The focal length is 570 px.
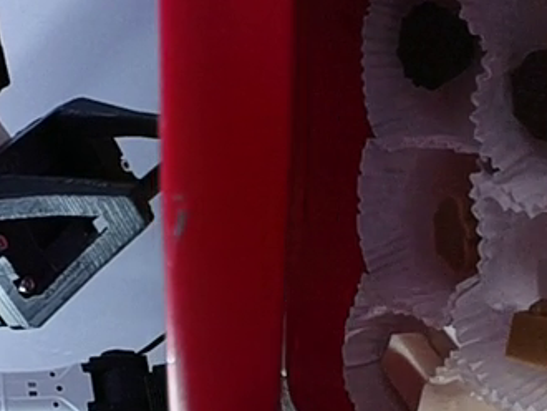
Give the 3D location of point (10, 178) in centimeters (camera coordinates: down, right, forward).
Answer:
(-1.0, -9.9, 19.8)

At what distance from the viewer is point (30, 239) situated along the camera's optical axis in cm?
21.1

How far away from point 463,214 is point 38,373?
522 mm

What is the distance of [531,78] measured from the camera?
15.3cm

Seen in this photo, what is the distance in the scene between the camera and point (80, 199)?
0.193m

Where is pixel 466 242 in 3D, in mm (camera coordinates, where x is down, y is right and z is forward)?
(13, 66, 186)

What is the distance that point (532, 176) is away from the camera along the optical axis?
6.06 inches

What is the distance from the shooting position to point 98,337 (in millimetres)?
819

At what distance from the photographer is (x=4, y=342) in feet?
2.517

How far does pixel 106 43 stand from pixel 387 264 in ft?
1.797

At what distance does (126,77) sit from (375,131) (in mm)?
533

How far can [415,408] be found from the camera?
220 millimetres

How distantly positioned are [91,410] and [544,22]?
573 millimetres

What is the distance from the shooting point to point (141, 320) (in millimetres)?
835

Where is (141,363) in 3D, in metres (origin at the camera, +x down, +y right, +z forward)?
(0.182, -0.148, 0.620)

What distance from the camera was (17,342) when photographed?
2.548 ft

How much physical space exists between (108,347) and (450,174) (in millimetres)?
748

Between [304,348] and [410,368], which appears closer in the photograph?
[410,368]

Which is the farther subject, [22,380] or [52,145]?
[22,380]

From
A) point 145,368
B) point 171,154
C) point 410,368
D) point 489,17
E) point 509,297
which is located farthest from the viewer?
point 145,368

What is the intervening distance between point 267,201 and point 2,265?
0.192 meters

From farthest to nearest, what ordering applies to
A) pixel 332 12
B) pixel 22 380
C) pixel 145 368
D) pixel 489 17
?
pixel 145 368 > pixel 22 380 > pixel 332 12 > pixel 489 17

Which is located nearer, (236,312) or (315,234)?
(236,312)
